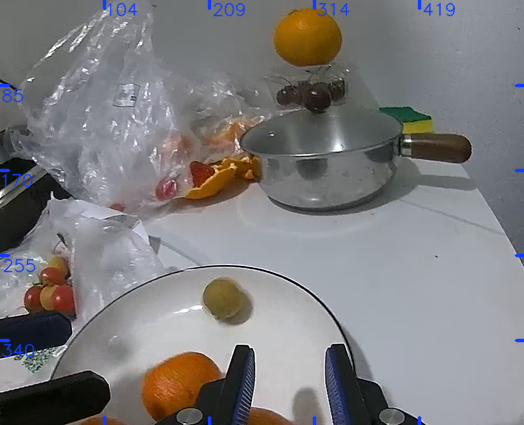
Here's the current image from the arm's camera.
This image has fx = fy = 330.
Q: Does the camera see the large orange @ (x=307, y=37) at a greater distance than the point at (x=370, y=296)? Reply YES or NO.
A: YES.
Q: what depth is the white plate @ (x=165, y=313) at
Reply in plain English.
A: The camera is separated from the white plate @ (x=165, y=313) by 213 millimetres.
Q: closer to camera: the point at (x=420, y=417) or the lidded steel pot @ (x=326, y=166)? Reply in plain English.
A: Looking at the point at (x=420, y=417) and the lidded steel pot @ (x=326, y=166), what sits nearer the lens is the point at (x=420, y=417).
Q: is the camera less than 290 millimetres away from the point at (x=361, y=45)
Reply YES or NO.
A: NO.
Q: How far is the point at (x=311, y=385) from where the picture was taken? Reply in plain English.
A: From the lens, the point at (x=311, y=385) is about 149 millimetres away.
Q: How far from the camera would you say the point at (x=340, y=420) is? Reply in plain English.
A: The point at (x=340, y=420) lies at roughly 73 millimetres from the camera.
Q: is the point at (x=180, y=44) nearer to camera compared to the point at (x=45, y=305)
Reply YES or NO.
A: NO.
